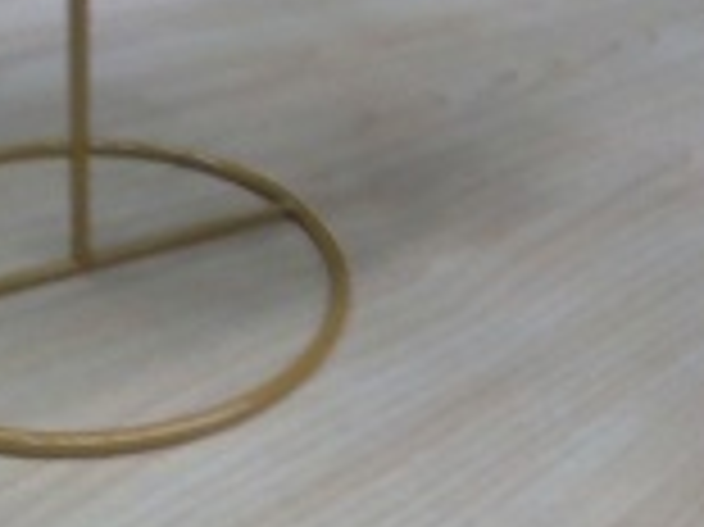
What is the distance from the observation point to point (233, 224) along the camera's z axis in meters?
0.32

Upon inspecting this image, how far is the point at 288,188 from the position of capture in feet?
1.15

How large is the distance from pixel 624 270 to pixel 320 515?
0.16 metres

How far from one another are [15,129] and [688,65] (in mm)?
327

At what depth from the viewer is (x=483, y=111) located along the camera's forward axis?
1.411 feet

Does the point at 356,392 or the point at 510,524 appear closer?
the point at 510,524

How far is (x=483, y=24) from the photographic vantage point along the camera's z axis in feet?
1.71

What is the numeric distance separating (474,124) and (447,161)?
0.130ft

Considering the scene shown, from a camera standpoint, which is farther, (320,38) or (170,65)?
(320,38)

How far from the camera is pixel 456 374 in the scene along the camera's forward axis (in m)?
0.28

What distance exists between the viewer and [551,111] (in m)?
0.44

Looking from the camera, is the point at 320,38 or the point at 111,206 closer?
the point at 111,206

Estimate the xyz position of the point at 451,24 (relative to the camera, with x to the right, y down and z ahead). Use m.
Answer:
(0.050, -0.121, 0.516)

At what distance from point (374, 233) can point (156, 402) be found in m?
0.11

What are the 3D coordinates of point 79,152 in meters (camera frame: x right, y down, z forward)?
(-0.075, -0.030, 0.267)

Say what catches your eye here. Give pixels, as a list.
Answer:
- gold wire stand (79,165)

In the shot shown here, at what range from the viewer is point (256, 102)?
0.41 m

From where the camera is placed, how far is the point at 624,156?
41.0 cm
